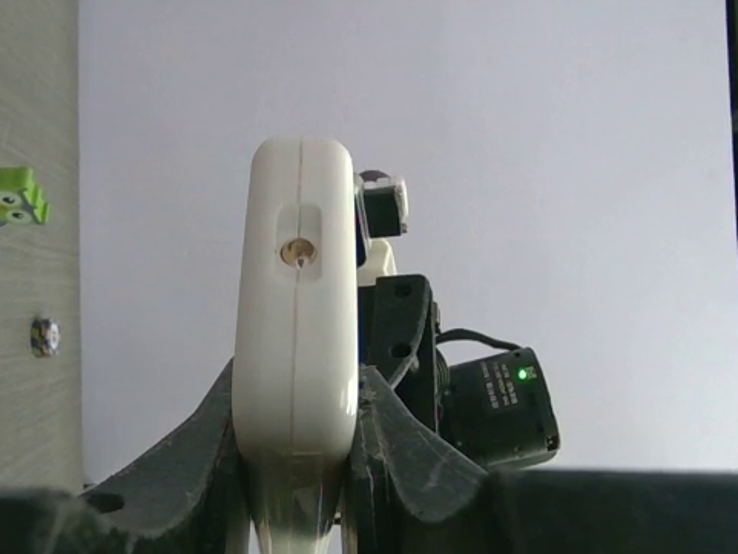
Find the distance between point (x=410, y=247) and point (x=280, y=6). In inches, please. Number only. 14.8
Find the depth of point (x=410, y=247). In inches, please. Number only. 36.2
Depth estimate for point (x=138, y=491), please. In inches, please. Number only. 2.8
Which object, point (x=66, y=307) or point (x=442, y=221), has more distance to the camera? point (x=442, y=221)
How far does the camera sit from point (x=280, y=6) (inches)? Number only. 35.8
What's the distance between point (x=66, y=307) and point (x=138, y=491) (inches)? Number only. 29.9
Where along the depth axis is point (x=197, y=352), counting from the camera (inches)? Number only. 34.1
